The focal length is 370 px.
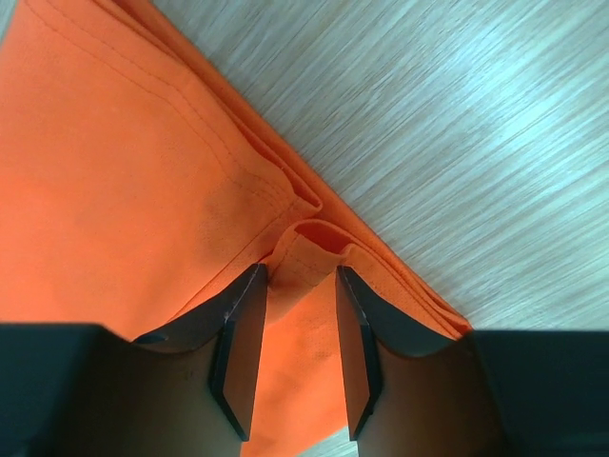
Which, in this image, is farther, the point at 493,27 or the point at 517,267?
the point at 517,267

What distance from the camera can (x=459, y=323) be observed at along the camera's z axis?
0.16 metres

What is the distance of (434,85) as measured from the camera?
0.12m

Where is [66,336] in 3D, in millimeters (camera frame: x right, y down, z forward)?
(-22, 10, 35)

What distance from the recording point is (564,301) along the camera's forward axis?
0.15 m

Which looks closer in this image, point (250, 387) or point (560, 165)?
point (250, 387)

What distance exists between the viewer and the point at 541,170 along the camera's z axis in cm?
13.2

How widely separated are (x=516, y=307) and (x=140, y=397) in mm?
160

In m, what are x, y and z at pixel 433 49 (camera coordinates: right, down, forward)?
(0.041, -0.058, 0.120)

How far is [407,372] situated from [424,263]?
0.379ft

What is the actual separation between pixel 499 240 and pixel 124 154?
0.15 m

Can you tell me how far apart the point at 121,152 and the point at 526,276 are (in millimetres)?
173

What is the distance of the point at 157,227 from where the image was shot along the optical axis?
6.42 inches

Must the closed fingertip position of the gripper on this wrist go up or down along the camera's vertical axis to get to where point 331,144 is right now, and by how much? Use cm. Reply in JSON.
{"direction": "up", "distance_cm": 4.9}

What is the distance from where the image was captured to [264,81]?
133 mm

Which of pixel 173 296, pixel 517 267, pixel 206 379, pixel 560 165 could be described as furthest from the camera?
pixel 173 296

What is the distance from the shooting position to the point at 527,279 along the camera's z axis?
0.499 feet

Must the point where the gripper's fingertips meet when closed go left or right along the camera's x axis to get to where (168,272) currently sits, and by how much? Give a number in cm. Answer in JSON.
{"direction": "left", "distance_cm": 6.1}

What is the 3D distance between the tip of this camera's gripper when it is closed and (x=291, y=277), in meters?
0.005

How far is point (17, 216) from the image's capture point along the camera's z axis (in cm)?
17.6

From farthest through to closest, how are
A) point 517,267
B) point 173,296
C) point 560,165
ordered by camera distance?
point 173,296 → point 517,267 → point 560,165

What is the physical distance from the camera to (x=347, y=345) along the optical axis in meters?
0.10

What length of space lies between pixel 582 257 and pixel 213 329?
14.4cm

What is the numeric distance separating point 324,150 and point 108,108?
85 millimetres

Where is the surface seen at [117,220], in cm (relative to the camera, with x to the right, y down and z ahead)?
(-8.4, -0.3, 16.6)

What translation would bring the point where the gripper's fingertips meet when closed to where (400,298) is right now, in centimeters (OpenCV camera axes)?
(4.3, 1.2, 0.9)
